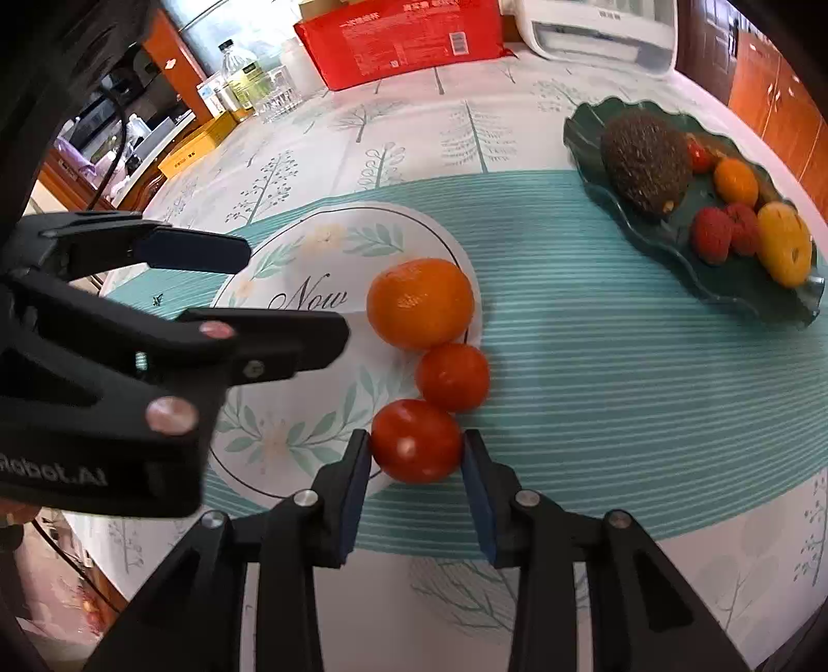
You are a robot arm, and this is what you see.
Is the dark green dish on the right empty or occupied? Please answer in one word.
Occupied.
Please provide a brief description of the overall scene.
A black gripper is positioned over a table covered with a patterned cloth, with a round, red fruit resembling a tomato between its jaws. Two other round fruits lie nearby on a pale, floral circular area, and a dark green dish of assorted produce stands to the right. A red package, a white appliance-like object and several bottles are visible towards the back.
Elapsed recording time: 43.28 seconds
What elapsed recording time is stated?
43.28 seconds.
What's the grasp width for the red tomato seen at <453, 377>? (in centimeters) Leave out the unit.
3
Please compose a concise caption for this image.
A black gripper closes around a red, tomato-like fruit on a patterned tablecloth.
